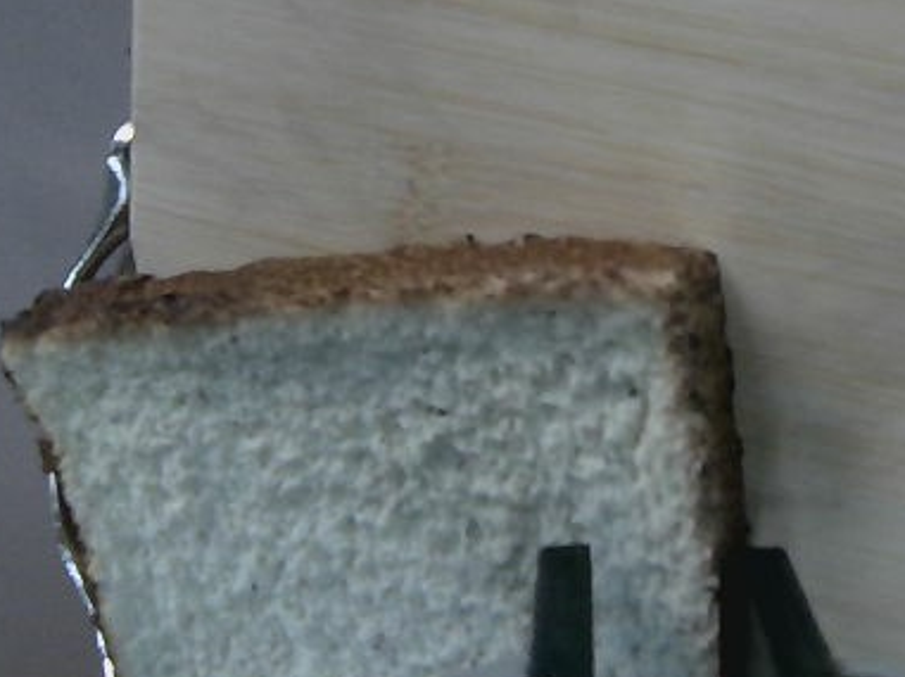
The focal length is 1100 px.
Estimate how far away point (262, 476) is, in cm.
16.2
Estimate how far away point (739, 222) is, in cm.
14.9
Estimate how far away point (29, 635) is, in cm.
22.4
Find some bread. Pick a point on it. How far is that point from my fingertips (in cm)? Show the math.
Where the fingertips would meet: pixel (660, 616), depth ~ 16.0 cm
Bread: pixel (319, 462), depth ~ 15.9 cm
Forward = object depth - fingertip depth = 15.9 - 16.0 = -0.1 cm
Right of the fingertips ~ -4.9 cm
Down from the fingertips ~ -2.3 cm
Total distance = sqrt(forward**2 + right**2 + down**2) = sqrt((-0.1)**2 + (-4.9)**2 + (-2.3)**2) = 5.4 cm
